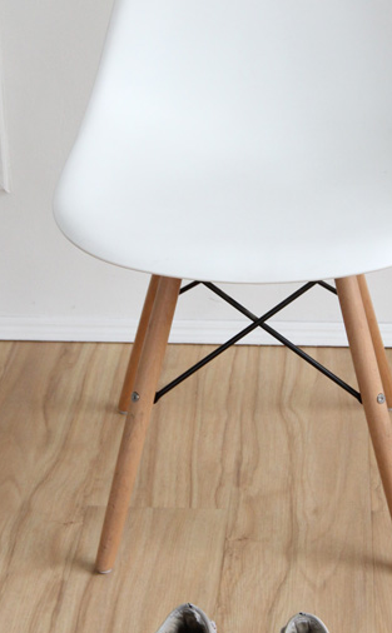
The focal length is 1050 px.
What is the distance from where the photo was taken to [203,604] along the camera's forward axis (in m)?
1.31

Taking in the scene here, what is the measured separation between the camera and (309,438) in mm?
1597

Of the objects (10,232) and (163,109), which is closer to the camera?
(163,109)

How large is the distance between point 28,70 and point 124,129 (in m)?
0.39

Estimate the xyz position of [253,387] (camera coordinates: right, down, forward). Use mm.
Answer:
(95, 116, 1718)

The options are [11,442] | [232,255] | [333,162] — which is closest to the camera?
[232,255]

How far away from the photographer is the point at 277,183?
1314 millimetres

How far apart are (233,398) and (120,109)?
0.54 m

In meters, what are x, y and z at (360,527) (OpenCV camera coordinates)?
(0.22, 0.29, 1.43)

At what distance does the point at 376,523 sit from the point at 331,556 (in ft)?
0.31

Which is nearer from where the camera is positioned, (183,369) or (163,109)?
(163,109)

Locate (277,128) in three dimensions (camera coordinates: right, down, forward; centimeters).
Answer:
(11, -25, 140)

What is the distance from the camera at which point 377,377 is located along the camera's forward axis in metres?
1.25

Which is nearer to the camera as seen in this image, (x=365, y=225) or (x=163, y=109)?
(x=365, y=225)

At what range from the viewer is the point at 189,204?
4.12ft

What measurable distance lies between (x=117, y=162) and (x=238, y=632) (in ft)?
1.95

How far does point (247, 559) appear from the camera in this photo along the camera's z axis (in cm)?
138

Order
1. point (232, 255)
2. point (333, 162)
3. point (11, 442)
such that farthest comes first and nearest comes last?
1. point (11, 442)
2. point (333, 162)
3. point (232, 255)

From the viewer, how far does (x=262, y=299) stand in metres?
1.81

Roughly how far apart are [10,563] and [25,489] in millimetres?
151

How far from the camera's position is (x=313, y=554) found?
1.38m

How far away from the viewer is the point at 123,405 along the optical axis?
1.67 m

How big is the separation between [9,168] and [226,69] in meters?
0.50
